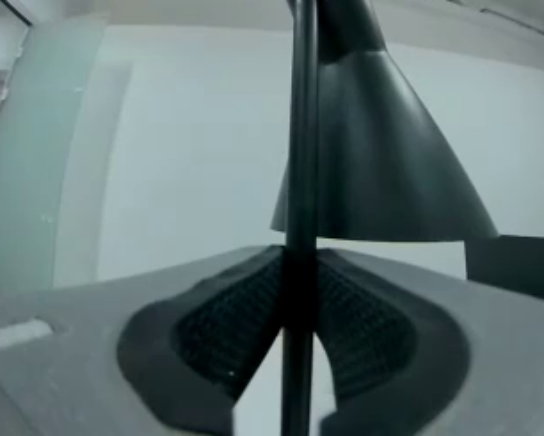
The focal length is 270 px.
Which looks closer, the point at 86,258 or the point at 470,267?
the point at 470,267

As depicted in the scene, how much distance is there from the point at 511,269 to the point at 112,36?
2.650m

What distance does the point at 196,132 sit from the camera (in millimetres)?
1710

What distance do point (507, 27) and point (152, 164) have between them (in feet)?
12.159

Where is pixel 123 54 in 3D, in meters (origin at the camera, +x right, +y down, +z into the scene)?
(-1.202, -1.173, 1.685)

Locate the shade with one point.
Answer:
(370, 148)

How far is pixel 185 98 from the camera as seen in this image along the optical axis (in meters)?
1.697

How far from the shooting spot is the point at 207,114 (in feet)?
5.579

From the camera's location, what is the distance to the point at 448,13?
1795 mm

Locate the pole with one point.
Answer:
(303, 201)

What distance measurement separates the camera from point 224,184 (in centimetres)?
172.7

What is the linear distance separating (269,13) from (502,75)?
2188 millimetres

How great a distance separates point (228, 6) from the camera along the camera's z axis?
1858mm

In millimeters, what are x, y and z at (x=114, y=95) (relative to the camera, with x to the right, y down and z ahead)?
(-1195, -821, 1706)

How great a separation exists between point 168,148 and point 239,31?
1.020 meters

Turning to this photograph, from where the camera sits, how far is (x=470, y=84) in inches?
64.56

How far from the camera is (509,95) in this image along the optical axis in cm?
163.7
